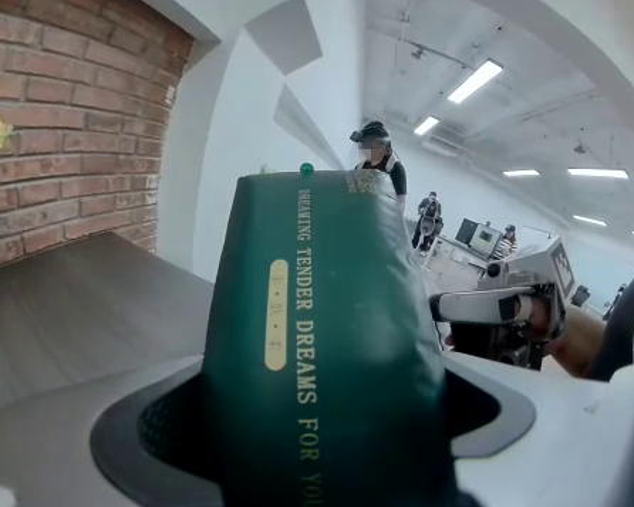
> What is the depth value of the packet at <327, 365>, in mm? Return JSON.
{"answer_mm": 73}
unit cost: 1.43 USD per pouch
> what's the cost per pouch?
It's 1.43 USD per pouch.
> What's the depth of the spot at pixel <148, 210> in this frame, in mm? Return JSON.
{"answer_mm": 654}
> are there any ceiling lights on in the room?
Yes, several ceiling lights are on.
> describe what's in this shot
A dark green package with gold lettering fills the middle of a wide-angle indoor view, with a brick wall on the left and people and equipment in the white room behind it.
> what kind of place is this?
An indoor workspace with white walls
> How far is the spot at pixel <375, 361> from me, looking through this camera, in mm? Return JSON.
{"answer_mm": 74}
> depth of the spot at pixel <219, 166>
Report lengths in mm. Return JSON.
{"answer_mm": 701}
